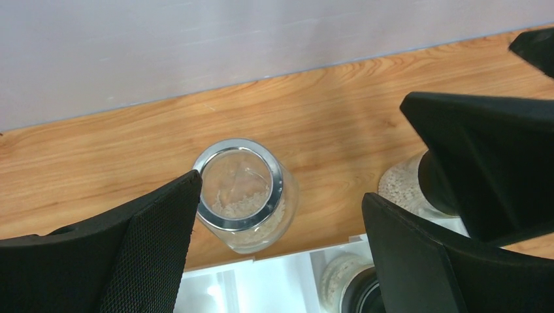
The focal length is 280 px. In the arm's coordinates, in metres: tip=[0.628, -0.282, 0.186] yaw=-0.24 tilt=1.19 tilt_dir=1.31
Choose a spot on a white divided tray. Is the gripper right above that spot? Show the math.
White divided tray: pixel (270, 285)
Going straight down, the gripper lands at: (277, 209)
Offset right in the picture: about -0.003 m
Offset up in the picture: about -0.062 m
Picture right, in the arm's axes = (cos(yaw), sin(yaw)) = (cos(-0.24), sin(-0.24)) = (0.971, -0.238)
Picture up, in the arm's axes = (-sin(yaw), cos(yaw)) = (0.238, 0.971)
Move = offset right * picture right + offset up * picture up = -0.003 * (0.971, -0.238) + (-0.062) * (0.238, 0.971) = (-0.018, -0.059) m
New position = tip + move = (0.628, -0.282) + (-0.018, -0.059) = (0.610, -0.341) m
Distance to move = sqrt((-0.018)^2 + (-0.059)^2) = 0.062 m
Lined up (within 0.02 m)? 0.062 >= 0.02, so no
